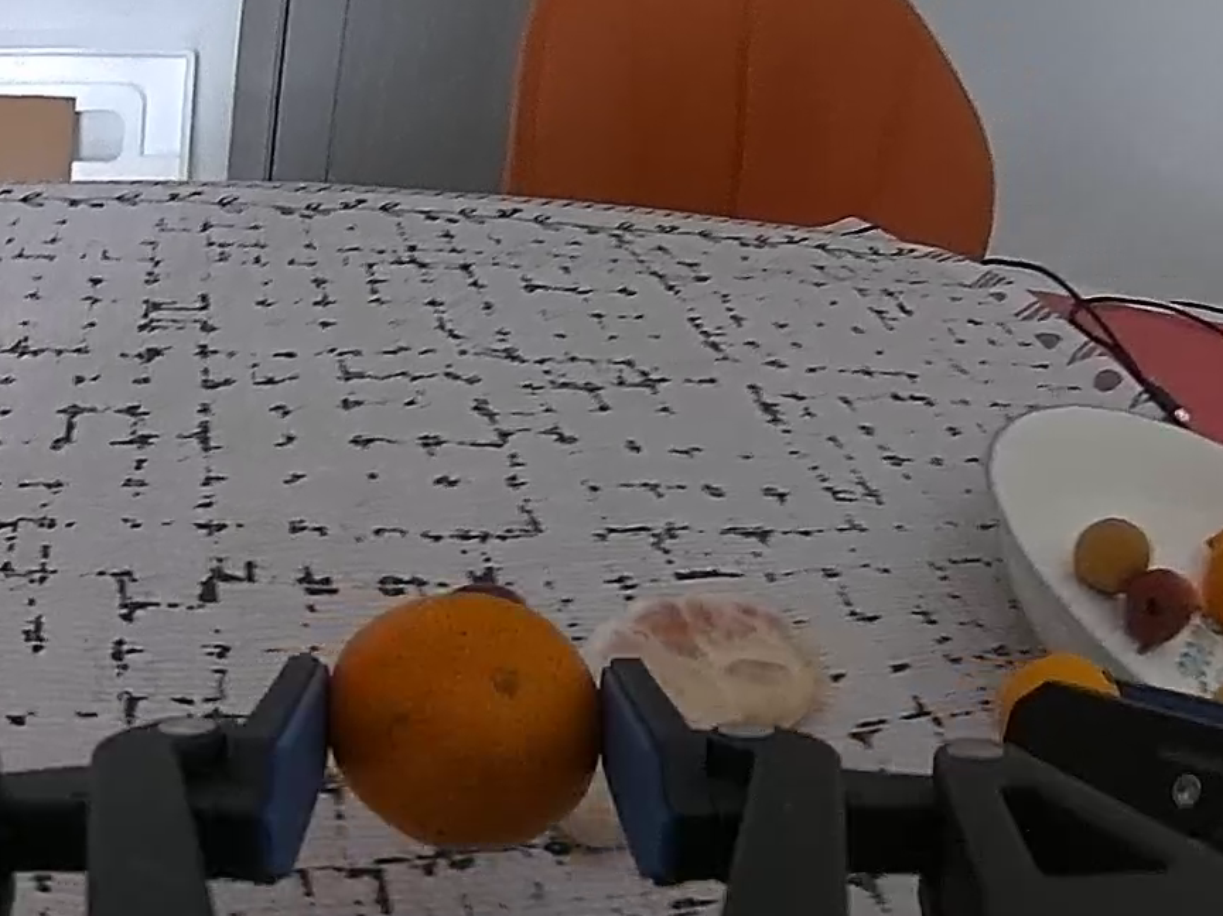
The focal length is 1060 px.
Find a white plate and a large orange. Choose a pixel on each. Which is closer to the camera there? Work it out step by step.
White plate: pixel (1065, 467), depth ≈ 33.0 cm
Large orange: pixel (461, 703), depth ≈ 13.0 cm
Compare the depths: 13.0 < 33.0
Closer: large orange
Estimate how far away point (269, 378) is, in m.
0.346
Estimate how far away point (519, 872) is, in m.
0.199
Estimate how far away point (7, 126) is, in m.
1.496
